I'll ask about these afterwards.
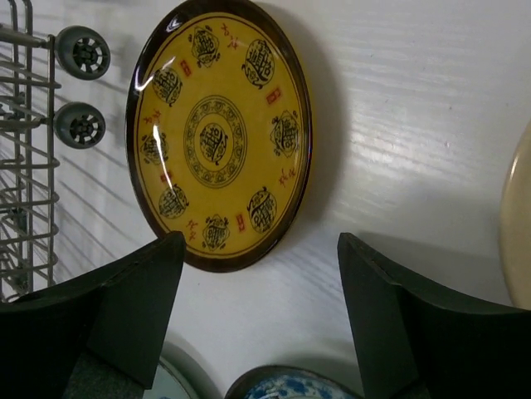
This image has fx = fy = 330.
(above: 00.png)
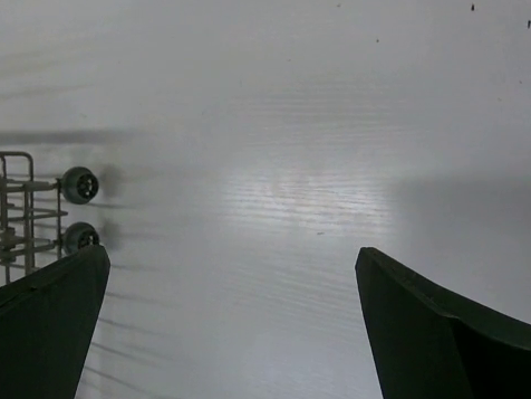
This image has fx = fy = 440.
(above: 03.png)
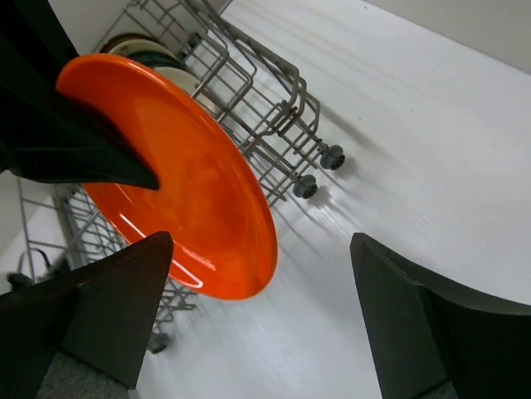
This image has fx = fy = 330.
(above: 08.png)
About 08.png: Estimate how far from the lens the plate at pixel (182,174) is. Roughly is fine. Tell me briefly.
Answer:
Roughly 18 centimetres from the viewpoint.
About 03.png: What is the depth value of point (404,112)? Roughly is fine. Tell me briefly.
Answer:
About 28 centimetres.
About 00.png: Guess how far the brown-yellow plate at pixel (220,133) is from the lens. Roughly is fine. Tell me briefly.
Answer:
Roughly 19 centimetres from the viewpoint.
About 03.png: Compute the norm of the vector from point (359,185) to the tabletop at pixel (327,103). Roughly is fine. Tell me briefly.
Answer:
Roughly 6 centimetres.
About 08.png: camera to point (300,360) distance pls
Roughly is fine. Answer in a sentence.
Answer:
I'd estimate 41 centimetres.
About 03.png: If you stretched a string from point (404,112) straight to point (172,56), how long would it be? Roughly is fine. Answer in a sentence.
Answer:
I get 20 centimetres.
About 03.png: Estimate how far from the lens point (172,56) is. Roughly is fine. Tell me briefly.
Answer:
37 centimetres, roughly.
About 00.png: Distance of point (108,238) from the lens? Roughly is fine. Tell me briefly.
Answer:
Depth: 30 centimetres.
